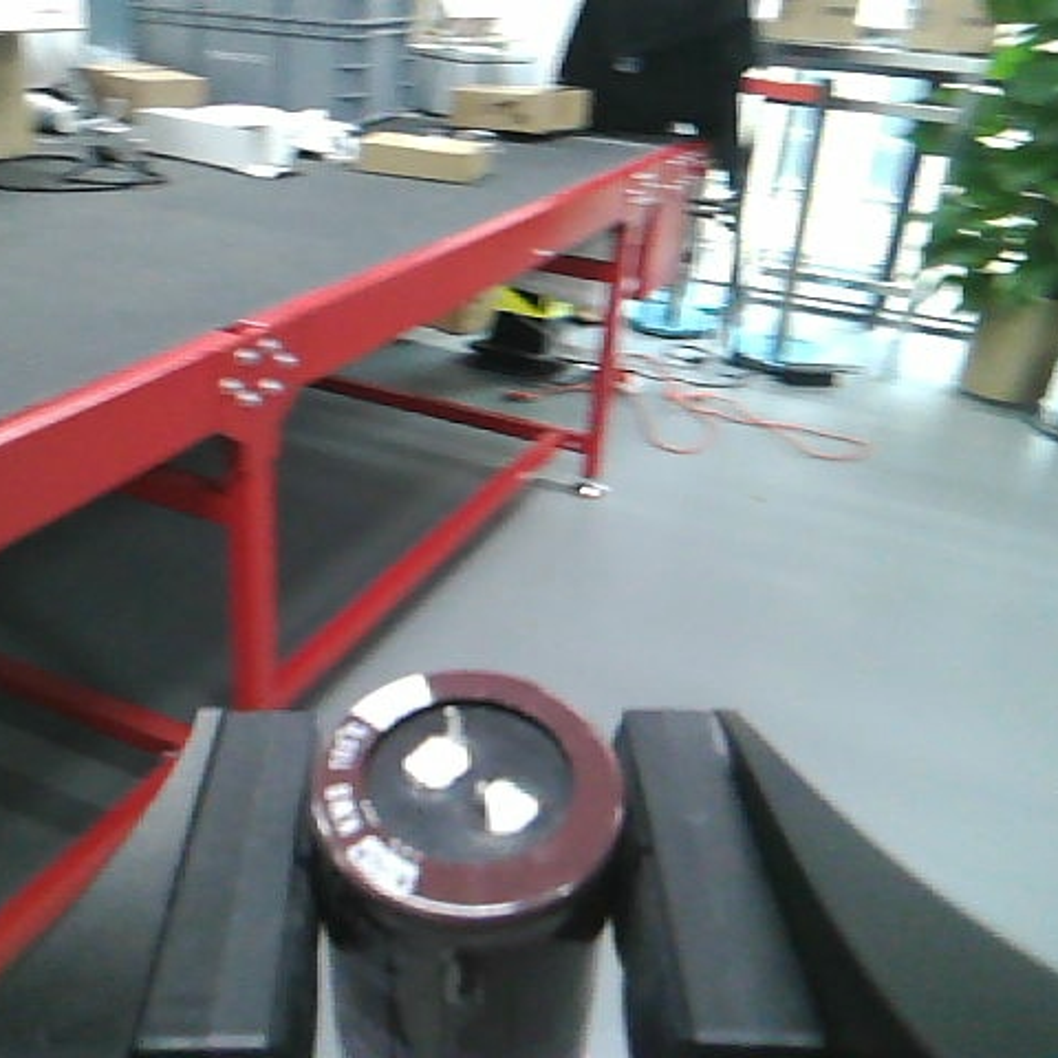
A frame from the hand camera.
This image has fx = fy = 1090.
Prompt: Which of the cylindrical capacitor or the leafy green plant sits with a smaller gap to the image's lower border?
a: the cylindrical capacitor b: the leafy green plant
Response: a

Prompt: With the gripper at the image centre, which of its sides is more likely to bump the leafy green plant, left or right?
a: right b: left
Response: a

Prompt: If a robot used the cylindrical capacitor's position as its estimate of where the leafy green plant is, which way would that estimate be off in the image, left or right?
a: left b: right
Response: a

